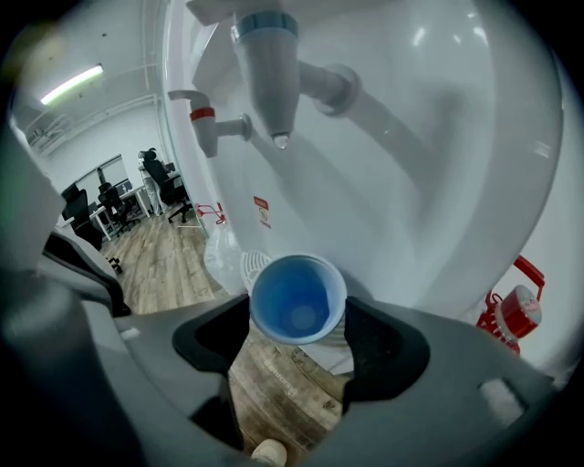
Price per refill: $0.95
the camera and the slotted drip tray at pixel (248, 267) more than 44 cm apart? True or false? False
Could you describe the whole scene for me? A gripper with black fingertips holds a cup in front of a white dispenser with two taps, one with a blue band and one with a red band. Behind it on the left is a bright office with black chairs, desks and a wood-look floor. Something red and white sits off to the right.
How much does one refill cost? $0.95
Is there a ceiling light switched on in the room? Yes, a long ceiling light is on.
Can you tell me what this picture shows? A gripper is holding a cup in front of a white water dispenser, with an office space in the background.
